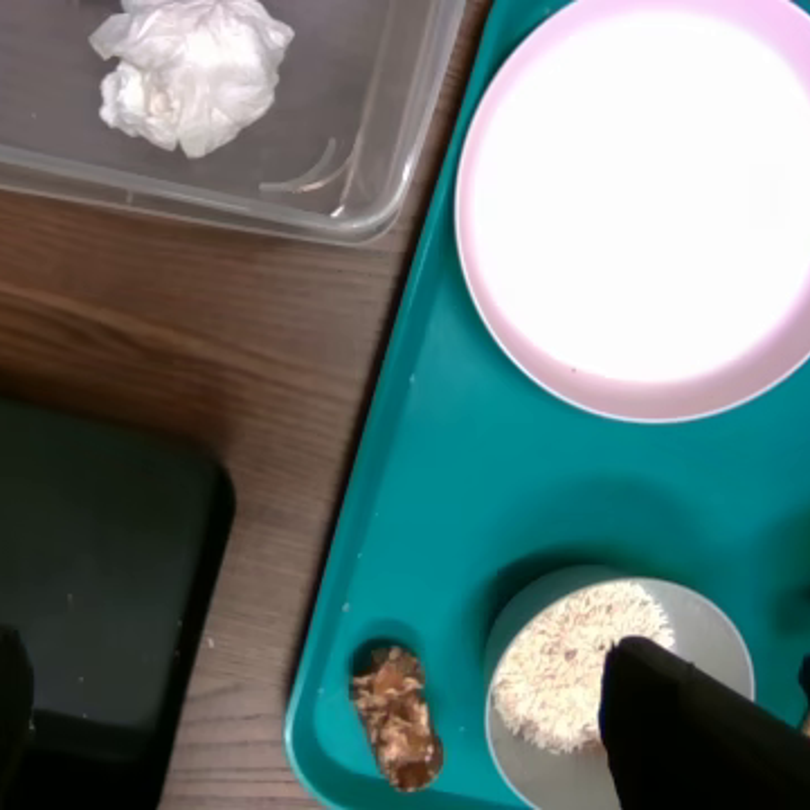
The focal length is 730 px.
The fingertips will meet the crumpled tissue after a gripper-frame move of 4.9cm to the left, 6.5cm up and 23.2cm forward.
